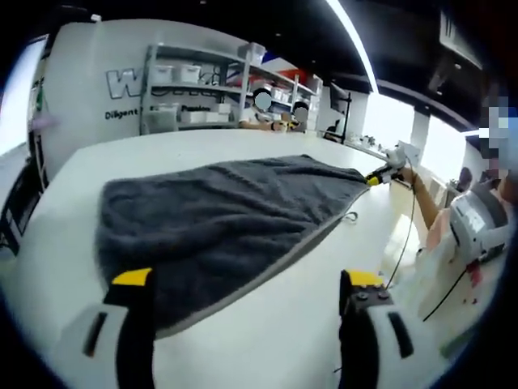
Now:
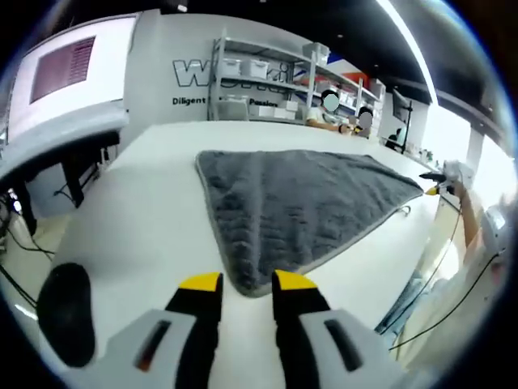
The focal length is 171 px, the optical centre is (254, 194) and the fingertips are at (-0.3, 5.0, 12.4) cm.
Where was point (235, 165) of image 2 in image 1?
[136, 198]
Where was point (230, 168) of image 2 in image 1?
[129, 203]
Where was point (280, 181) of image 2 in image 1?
[186, 212]
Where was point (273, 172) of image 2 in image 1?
[179, 201]
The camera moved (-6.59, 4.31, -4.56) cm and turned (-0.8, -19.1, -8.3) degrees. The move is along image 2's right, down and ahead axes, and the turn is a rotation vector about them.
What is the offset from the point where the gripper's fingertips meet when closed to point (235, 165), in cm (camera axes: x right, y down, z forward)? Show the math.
Same point in image 1: (136, 198)
Lens distortion: too large to triangulate
Estimated depth ≈ 32.4 cm
Right of the camera ≈ -3.8 cm
Down from the camera ≈ -5.6 cm
Offset = (right, down, depth) - fingertips = (-3.8, -5.6, 32.4) - (-0.3, 5.0, 12.4) = (-3.5, -10.6, 20.0) cm
Would closing now pinch that exact spot? no
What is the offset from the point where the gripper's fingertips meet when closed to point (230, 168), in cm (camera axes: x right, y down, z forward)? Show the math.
Same point in image 1: (129, 203)
Lens distortion: too large to triangulate
Estimated depth ≈ 31.0 cm
Right of the camera ≈ -4.5 cm
Down from the camera ≈ -4.8 cm
Offset = (right, down, depth) - fingertips = (-4.5, -4.8, 31.0) - (-0.3, 5.0, 12.4) = (-4.2, -9.8, 18.6) cm
Would closing now pinch that exact spot? no
